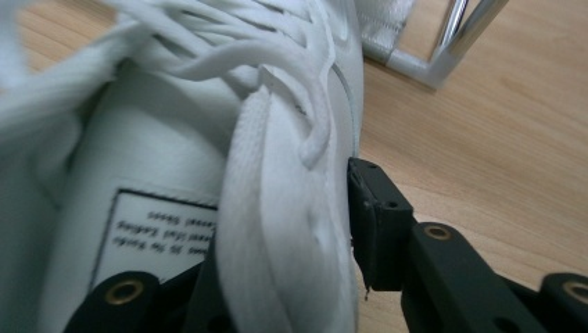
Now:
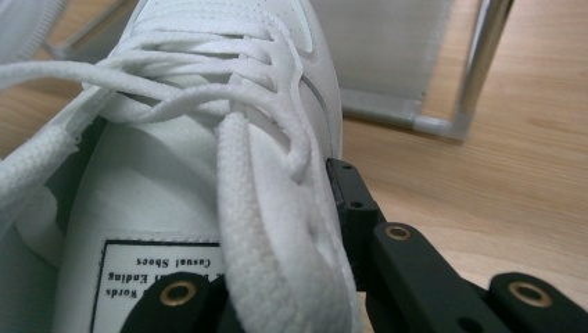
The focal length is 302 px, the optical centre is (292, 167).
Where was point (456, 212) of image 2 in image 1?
[417, 169]
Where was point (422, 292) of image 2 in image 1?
on the gripper
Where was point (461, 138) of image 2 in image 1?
[434, 85]
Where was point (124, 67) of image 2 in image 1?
moved
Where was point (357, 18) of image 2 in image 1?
out of view
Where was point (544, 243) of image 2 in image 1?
[493, 211]
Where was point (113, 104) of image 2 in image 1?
moved
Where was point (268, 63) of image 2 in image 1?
moved
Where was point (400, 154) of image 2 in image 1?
[367, 92]
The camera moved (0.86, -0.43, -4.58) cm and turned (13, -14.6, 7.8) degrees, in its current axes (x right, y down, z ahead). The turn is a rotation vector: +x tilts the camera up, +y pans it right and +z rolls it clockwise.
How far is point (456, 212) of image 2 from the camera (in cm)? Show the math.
Same point in image 1: (417, 169)
Lens distortion: small
Corrected for the turn = (417, 169) rotated by (-13, 14.6, -7.8) degrees = (529, 219)
Parallax in x = 529 - 456 = 73 px
Pixels from centre = 529 - 292 = 237 px
Depth = (focal length × move right - pixels from centre × move ahead) / parallax = (302 × 0.86 - 237 × (-4.58)) / 73 = (259.72 - (-1085.46)) / 73 = 1345.18 / 73 = 18.4 cm
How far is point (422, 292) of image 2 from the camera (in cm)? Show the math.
Same point in image 1: it moves with the camera, so can't triangulate
Estimated depth ≈ 5.5 cm
